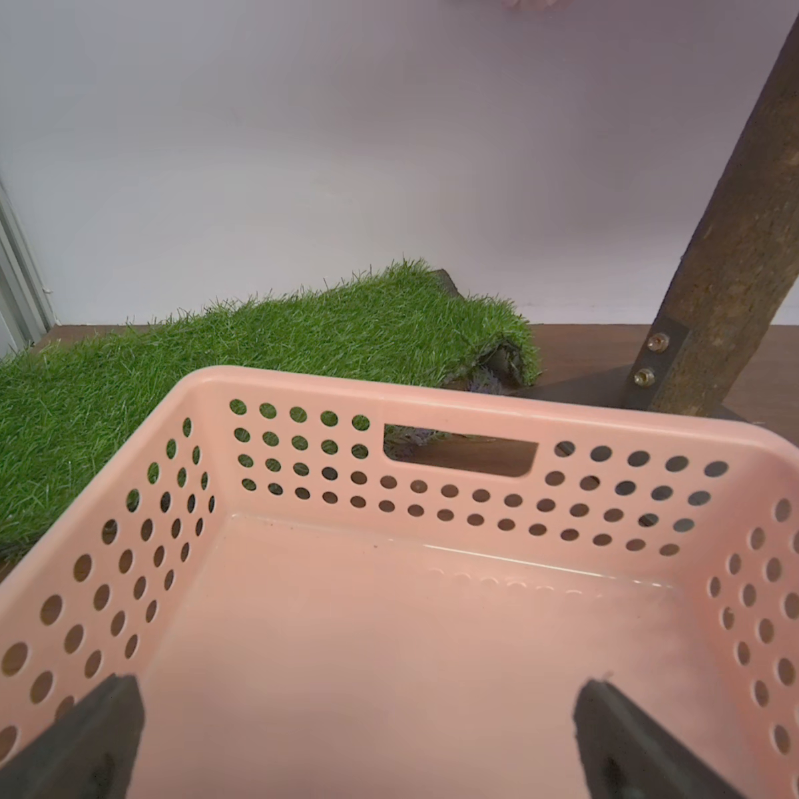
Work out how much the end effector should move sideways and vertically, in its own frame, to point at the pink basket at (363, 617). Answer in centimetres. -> Shift 0.6 centimeters right and 9.6 centimeters down.
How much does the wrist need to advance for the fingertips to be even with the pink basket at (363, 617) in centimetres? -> Looks like 9.4 centimeters.
